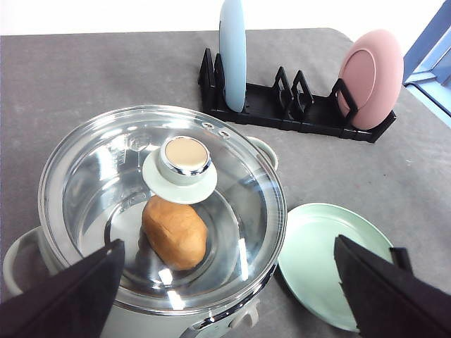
### longest dimension the potato located at (176, 232)
Reply in plain English.
It's 0.089 m long.

### Measure the width of the potato located at (176, 232) from the image. Reply in plain English.
roughly 0.062 m

### Would a 0.2 m slot accommodate the lid located at (94, 191) widthwise? Answer yes or no.
No

### Find the depth of the potato located at (176, 232). Reply in plain English.
0.344 m from the camera.

### Quick check: how far is the potato located at (176, 232) from the lid located at (94, 191)? Reply in plain English.
My estimate is 0.110 m.

